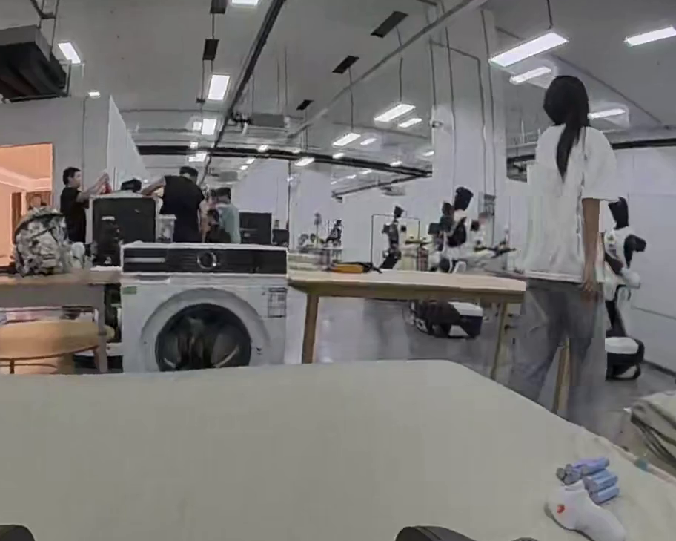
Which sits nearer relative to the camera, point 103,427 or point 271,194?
point 103,427

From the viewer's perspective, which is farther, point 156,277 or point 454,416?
point 156,277

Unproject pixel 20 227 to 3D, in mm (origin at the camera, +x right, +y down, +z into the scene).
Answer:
(-1232, -221, 1340)

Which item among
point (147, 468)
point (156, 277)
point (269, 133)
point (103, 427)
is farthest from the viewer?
point (269, 133)

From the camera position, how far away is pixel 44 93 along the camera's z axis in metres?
4.823

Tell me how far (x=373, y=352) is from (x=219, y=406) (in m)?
3.105

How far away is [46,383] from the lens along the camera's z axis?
70.2cm

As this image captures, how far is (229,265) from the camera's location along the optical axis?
1395mm

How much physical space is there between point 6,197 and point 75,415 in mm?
6764

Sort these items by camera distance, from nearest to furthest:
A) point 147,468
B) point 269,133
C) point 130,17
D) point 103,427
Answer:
point 147,468, point 103,427, point 130,17, point 269,133

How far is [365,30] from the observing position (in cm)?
789.1

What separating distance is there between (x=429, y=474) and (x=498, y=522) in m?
0.134

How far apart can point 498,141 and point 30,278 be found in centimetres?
713.6

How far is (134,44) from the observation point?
738.7cm

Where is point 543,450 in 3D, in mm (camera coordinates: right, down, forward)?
(379, 288, 656)

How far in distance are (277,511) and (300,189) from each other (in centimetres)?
818.0

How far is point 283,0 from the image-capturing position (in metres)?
4.191

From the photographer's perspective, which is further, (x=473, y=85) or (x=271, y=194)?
(x=271, y=194)

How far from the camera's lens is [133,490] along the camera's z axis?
41.8 centimetres

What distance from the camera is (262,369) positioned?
969mm

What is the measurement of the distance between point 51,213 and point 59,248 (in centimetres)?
16.5

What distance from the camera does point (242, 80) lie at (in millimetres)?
6860

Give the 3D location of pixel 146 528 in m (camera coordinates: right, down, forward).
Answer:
(-0.192, 0.275, 0.357)
